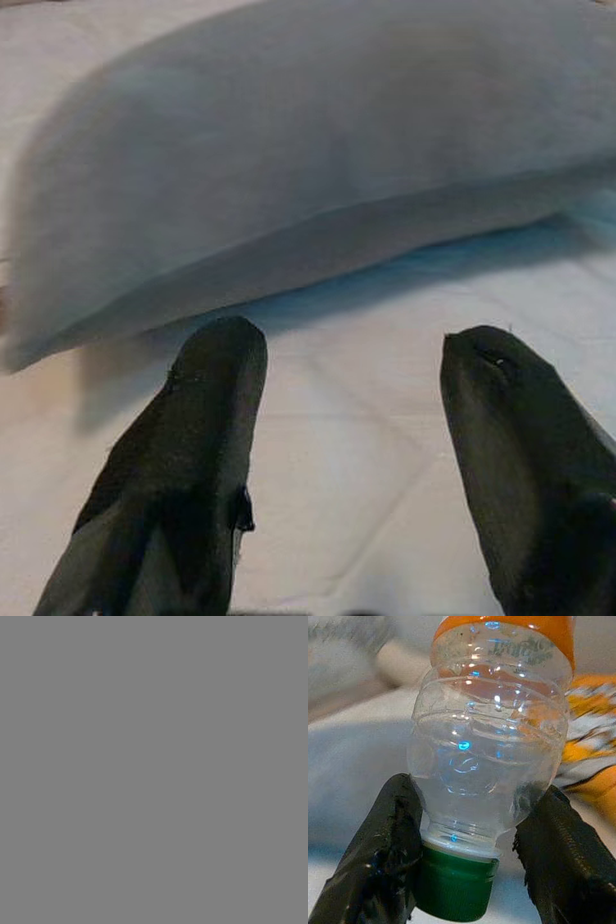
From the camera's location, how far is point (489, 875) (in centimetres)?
7.7

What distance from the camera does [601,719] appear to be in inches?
26.66

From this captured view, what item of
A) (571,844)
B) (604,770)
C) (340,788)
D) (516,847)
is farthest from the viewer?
(604,770)

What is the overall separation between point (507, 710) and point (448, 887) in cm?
5.2

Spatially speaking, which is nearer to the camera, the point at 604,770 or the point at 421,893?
the point at 421,893

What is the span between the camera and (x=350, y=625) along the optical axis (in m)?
1.106

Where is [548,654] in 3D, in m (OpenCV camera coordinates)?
(0.025, -0.034, 0.077)

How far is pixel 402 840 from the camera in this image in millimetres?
65

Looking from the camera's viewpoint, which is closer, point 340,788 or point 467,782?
point 467,782

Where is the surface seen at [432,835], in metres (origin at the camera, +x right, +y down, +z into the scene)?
(-0.009, 0.019, 0.076)

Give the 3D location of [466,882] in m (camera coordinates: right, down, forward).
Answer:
(0.001, 0.031, 0.072)

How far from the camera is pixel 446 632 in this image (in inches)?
3.16

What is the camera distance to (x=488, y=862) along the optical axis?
75mm

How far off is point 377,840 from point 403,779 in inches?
1.09

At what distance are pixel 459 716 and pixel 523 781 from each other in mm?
26

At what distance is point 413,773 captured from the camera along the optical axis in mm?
82

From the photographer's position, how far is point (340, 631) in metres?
1.065

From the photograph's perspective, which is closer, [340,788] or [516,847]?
[516,847]

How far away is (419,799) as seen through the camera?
8.1 cm

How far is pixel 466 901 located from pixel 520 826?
28 mm

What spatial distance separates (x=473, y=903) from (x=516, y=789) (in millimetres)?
35

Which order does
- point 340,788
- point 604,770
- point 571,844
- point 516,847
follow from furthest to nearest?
point 604,770
point 340,788
point 516,847
point 571,844
